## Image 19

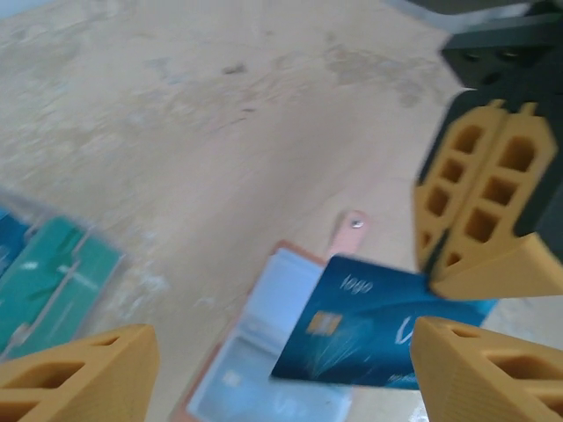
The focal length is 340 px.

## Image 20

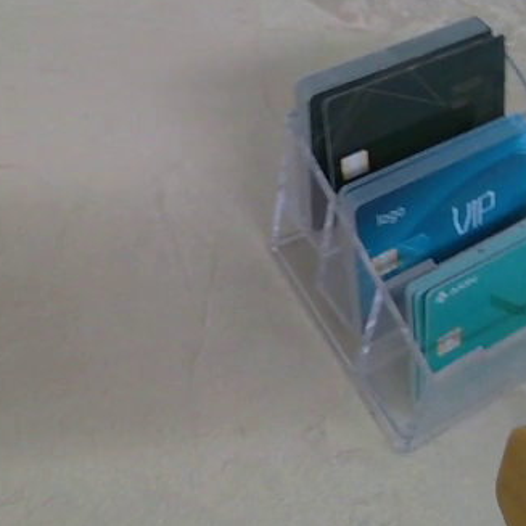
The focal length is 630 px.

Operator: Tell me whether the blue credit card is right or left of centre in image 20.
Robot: Right
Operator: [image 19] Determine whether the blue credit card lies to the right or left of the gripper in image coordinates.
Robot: Right
